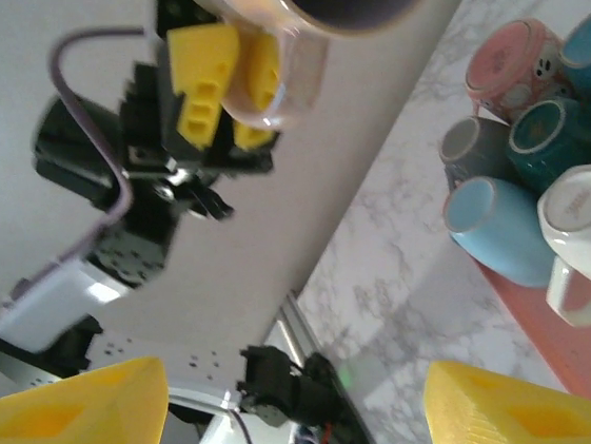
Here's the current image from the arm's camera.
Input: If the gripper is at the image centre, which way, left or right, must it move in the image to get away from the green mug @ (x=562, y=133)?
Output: Left
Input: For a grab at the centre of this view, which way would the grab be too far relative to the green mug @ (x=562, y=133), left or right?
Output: Left
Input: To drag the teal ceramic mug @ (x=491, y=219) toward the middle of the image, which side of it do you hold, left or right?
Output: Left
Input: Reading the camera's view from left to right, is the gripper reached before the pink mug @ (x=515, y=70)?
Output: Yes
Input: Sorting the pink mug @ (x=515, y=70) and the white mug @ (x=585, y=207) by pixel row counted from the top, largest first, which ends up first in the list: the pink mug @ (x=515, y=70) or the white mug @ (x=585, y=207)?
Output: The white mug
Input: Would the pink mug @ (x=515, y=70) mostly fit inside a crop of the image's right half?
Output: Yes
